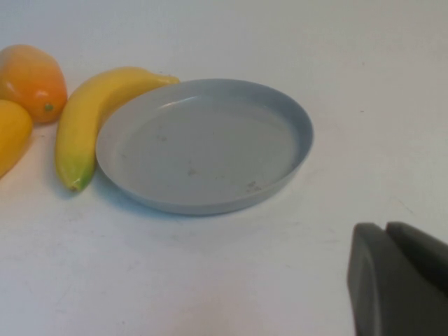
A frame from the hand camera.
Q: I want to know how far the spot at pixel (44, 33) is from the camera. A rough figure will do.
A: 23 inches.
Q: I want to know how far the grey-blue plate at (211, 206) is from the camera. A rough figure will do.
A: 12 inches.
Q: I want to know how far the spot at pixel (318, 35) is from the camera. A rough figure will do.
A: 22 inches.
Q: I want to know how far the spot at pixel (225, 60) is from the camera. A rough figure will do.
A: 20 inches.
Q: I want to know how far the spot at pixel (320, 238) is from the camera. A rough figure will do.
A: 11 inches.
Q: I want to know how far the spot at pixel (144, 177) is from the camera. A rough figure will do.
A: 13 inches.
